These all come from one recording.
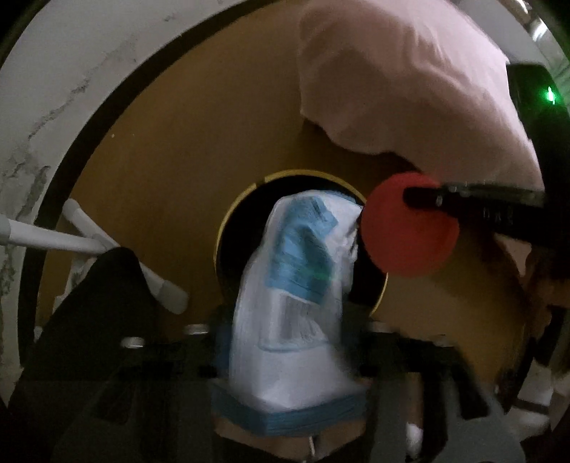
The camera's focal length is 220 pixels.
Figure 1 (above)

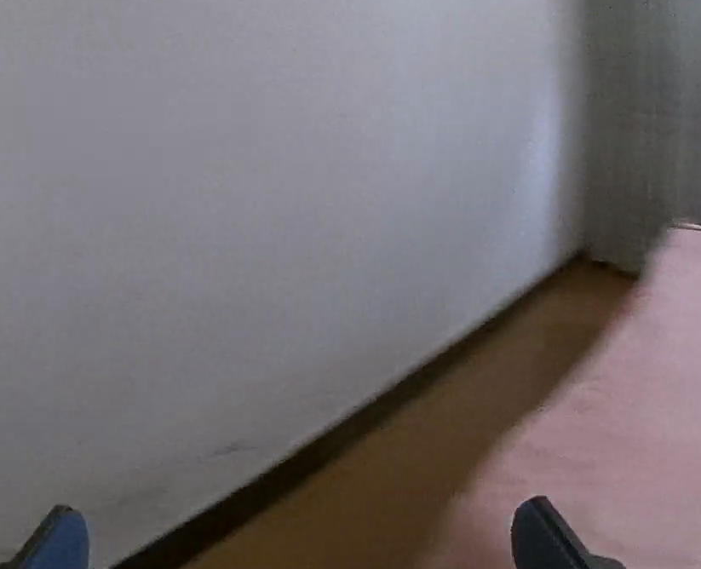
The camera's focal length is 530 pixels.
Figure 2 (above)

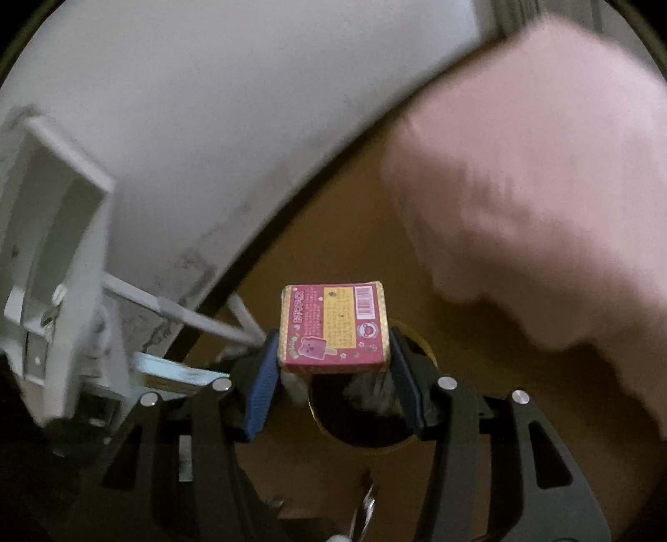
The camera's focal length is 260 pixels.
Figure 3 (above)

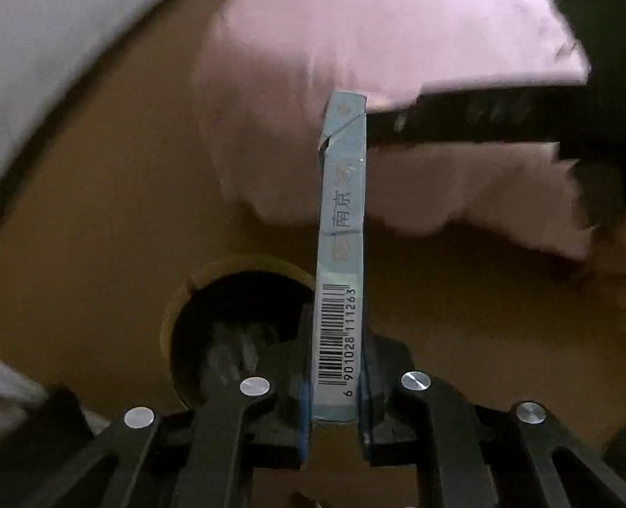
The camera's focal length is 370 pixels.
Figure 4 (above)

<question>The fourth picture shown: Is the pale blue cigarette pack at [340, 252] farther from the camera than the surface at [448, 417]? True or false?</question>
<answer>True.</answer>
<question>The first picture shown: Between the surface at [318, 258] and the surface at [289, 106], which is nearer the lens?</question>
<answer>surface at [318, 258]</answer>
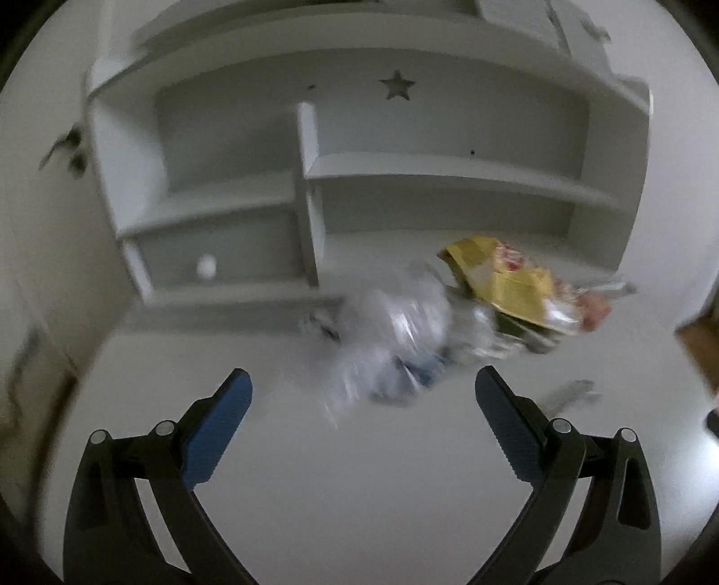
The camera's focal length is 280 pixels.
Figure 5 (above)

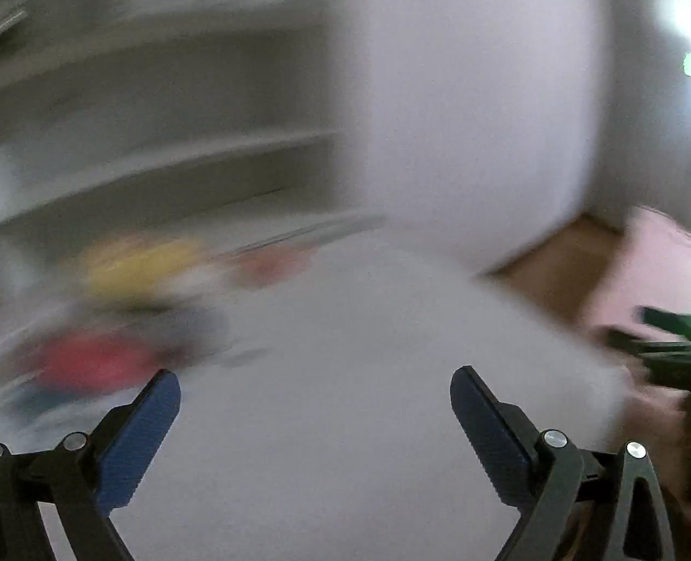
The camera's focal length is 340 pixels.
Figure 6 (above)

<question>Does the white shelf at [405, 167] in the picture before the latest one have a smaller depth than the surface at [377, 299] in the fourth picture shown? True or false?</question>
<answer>True.</answer>
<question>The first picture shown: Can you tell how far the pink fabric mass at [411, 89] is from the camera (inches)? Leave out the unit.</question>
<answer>9.5</answer>
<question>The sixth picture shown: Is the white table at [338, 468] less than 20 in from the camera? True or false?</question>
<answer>True.</answer>
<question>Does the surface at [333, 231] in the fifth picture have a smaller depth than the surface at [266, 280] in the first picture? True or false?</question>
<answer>False.</answer>
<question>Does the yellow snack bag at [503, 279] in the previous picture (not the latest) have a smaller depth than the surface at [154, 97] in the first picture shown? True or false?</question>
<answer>True.</answer>
